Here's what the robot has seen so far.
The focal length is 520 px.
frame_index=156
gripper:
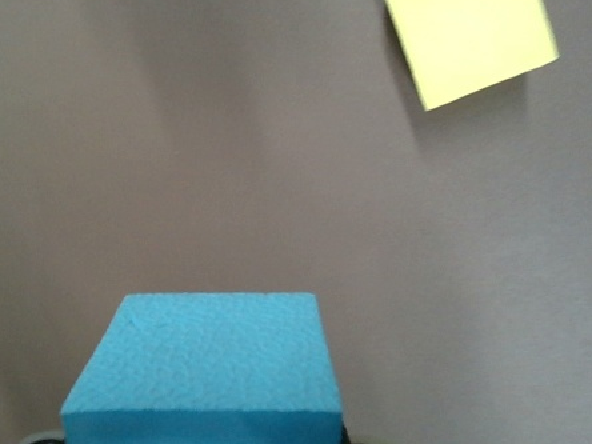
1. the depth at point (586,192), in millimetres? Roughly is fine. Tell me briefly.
Roughly 310 mm from the viewpoint.
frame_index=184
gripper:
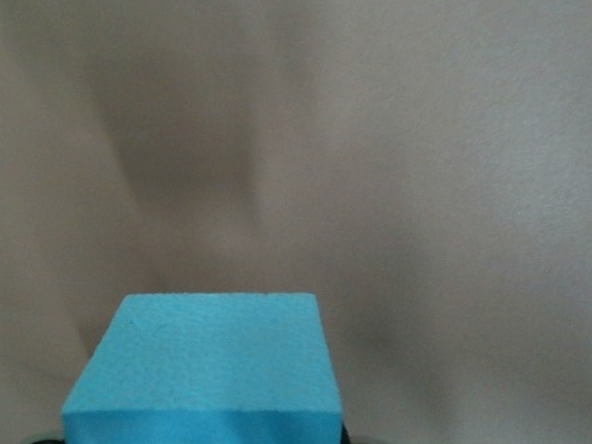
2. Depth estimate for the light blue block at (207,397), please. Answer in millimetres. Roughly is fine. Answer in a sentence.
Its depth is about 105 mm.
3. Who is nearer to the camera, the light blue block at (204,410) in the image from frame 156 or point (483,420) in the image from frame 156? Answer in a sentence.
The light blue block at (204,410) in the image from frame 156 is closer.
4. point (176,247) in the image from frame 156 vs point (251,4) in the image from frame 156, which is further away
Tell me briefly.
Probably point (176,247) in the image from frame 156.
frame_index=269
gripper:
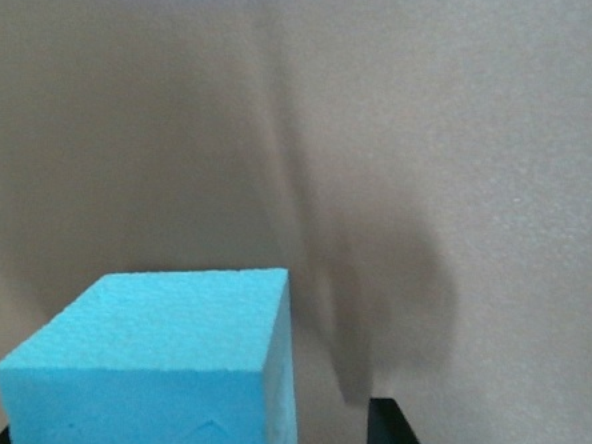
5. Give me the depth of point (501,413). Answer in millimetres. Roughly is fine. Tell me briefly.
155 mm, roughly.
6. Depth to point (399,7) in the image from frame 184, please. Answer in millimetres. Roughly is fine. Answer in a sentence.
It's 211 mm away.
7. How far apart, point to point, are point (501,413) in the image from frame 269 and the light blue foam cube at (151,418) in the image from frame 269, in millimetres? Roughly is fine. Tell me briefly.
Somewhere around 105 mm.
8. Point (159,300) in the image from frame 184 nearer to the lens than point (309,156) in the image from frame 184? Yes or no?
yes
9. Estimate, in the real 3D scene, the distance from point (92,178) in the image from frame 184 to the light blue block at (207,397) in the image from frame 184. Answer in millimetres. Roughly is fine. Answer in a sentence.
I get 188 mm.
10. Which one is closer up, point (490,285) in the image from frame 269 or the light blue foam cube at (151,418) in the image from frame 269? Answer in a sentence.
The light blue foam cube at (151,418) in the image from frame 269 is closer to the camera.
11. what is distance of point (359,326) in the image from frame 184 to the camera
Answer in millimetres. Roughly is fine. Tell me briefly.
Roughly 278 mm from the viewpoint.
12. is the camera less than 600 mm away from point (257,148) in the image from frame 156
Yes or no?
yes
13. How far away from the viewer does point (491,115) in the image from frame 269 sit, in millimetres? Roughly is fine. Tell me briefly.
Looks like 135 mm.
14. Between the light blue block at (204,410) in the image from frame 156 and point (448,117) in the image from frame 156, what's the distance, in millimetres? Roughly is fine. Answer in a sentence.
I get 257 mm.
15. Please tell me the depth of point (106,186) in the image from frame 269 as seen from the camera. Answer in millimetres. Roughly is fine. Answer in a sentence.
Point (106,186) in the image from frame 269 sits about 154 mm away.
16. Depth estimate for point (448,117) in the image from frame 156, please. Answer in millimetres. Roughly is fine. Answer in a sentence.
I'd say 313 mm.
